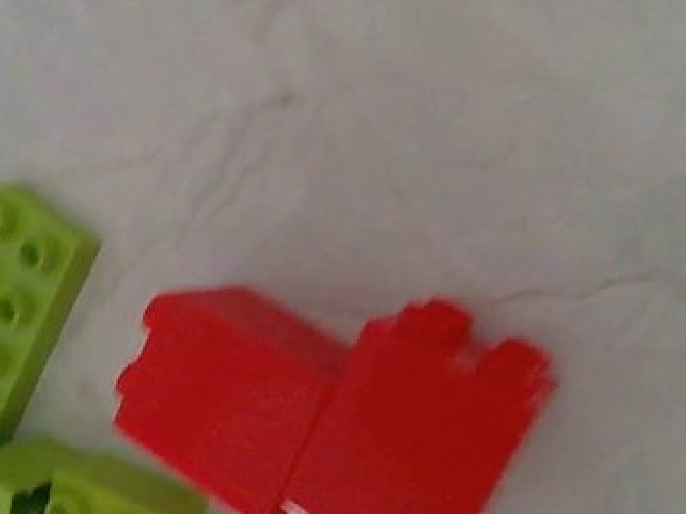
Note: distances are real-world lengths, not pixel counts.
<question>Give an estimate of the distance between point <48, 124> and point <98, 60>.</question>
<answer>0.022 m</answer>
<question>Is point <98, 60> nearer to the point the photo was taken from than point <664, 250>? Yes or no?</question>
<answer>no</answer>
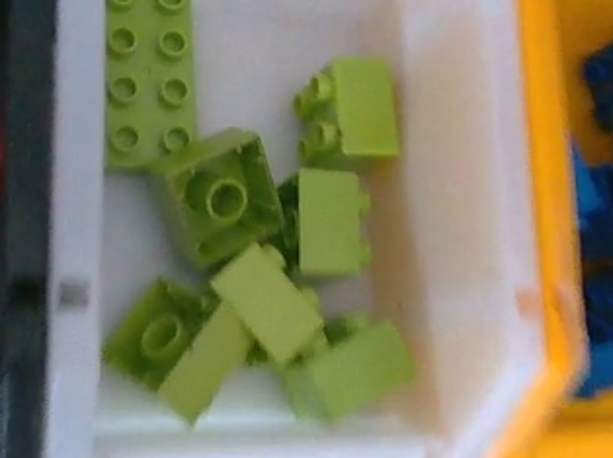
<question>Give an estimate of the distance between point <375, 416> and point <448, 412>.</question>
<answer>0.025 m</answer>
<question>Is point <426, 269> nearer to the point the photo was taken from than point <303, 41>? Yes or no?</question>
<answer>yes</answer>
